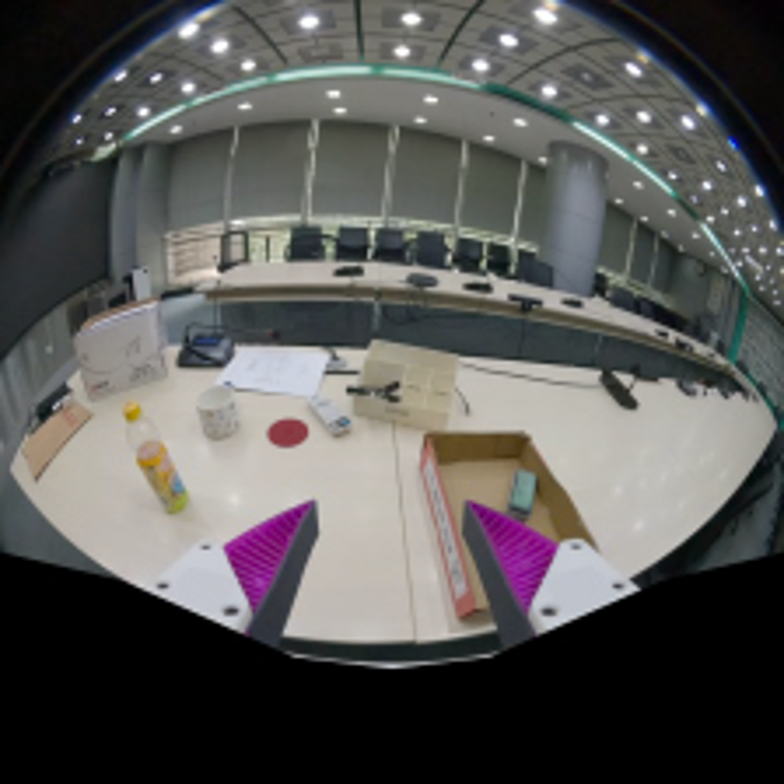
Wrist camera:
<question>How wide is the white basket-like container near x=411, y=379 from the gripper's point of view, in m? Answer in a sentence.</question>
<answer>Edge to edge, the white basket-like container near x=411, y=379 spans 0.236 m.</answer>
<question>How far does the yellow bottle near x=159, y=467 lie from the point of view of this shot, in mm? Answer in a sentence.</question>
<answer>In camera coordinates, the yellow bottle near x=159, y=467 has a depth of 349 mm.</answer>
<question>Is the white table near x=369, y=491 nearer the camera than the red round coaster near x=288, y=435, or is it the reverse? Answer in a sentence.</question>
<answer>In the depth comparison of the white table near x=369, y=491 and the red round coaster near x=288, y=435, the closer one is the white table.</answer>
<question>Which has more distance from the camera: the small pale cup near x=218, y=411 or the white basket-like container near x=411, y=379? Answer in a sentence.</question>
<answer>Comparing how far the white basket-like container near x=411, y=379 and the small pale cup near x=218, y=411 are from the camera, the farther is the white basket-like container.</answer>
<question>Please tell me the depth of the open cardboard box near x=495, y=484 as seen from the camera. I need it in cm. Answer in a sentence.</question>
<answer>The distance from the camera to the open cardboard box near x=495, y=484 is 54.6 cm.</answer>
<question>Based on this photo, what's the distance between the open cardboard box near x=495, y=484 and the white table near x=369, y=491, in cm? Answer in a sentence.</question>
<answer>In the real scene, the open cardboard box near x=495, y=484 and the white table near x=369, y=491 are separated by 24.0 cm, point to point.</answer>
